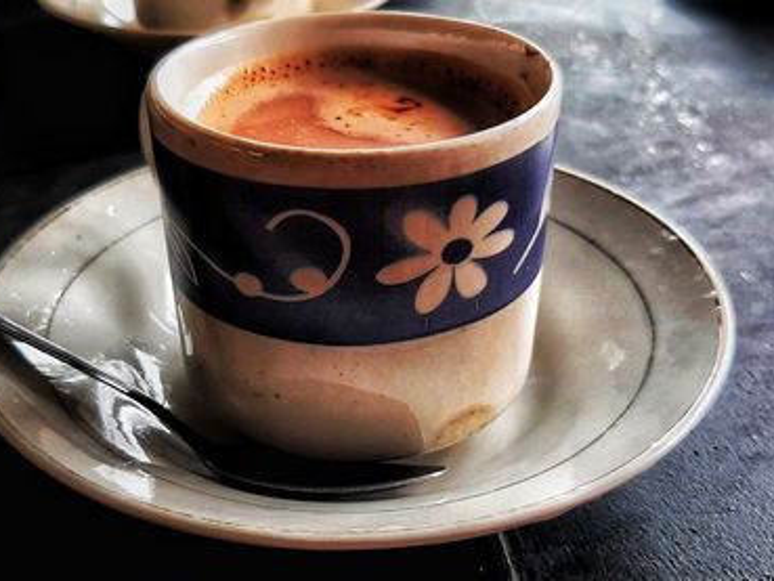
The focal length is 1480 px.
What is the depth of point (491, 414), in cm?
28.7
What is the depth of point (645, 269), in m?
0.30
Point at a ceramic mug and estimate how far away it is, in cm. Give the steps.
Pixel: (355, 248)
Edges: (317, 17), (389, 454)
Apparent span = √((389 − 317)² + (454 − 17)²) = 443 px
Real span ≈ 7.8 cm
Distance from the camera = focal length × real span ÷ apparent span = 1480 × 7.8 ÷ 443 = 26.1 cm
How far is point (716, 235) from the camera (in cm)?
35.8
